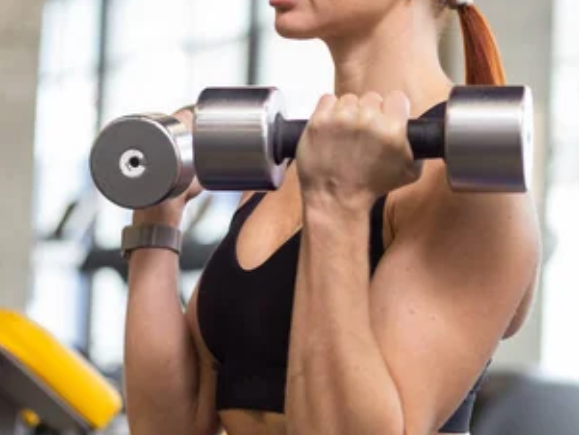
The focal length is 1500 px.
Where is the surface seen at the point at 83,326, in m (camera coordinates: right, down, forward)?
(-1.77, 0.93, 13.05)

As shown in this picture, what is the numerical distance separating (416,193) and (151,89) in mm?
11073

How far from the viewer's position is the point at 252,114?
49.5 inches

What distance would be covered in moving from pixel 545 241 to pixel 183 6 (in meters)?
6.50

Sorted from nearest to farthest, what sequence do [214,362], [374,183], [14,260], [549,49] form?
[374,183] → [214,362] → [549,49] → [14,260]

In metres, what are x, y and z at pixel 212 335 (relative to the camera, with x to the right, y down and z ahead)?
(-0.07, 0.11, 1.42)

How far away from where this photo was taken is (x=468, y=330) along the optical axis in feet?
4.10

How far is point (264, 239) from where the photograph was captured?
1426 mm

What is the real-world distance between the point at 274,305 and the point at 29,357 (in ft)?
4.07

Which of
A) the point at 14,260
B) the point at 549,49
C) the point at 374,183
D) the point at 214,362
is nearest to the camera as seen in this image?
the point at 374,183

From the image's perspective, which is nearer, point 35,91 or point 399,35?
point 399,35

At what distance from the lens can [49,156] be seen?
14.1m

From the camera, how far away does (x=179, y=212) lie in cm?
150

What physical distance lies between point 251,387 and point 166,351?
0.13 metres

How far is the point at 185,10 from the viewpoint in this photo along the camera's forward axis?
471 inches

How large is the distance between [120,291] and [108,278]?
51 cm

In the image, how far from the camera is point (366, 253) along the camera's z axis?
1.23 metres

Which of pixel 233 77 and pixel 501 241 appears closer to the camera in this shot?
pixel 501 241

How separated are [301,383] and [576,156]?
7.44m

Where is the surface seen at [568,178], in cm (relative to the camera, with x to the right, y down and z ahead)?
(159, -22, 846)

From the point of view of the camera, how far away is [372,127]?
1.20m

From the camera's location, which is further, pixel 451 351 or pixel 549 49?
pixel 549 49

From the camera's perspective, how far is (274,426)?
1.35 m
